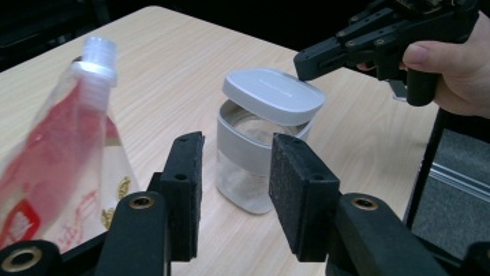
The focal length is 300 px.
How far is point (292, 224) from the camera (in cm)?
8.8
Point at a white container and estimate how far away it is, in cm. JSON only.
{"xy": [273, 104], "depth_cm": 23.0}
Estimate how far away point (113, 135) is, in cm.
17.2
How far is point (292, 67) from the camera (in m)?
0.503
